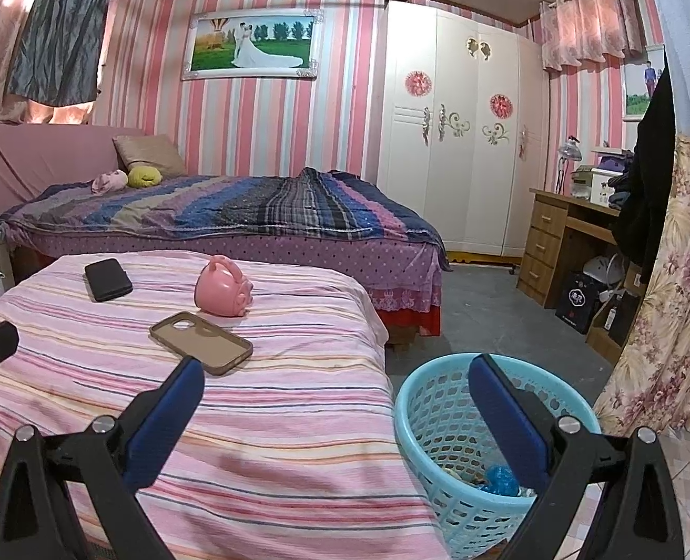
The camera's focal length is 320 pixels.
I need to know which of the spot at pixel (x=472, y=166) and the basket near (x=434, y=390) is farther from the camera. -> The spot at pixel (x=472, y=166) is the more distant one.
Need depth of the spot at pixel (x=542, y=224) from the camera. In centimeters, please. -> That's 186.6 centimeters.
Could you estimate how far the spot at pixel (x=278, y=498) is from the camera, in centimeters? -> The camera is 21.0 centimeters from the spot at pixel (x=278, y=498).
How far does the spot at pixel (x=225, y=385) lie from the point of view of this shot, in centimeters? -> It's about 32.6 centimeters away.
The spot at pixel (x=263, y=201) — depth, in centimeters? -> About 131.4 centimeters from the camera.
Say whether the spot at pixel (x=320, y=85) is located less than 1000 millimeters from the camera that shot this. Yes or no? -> no
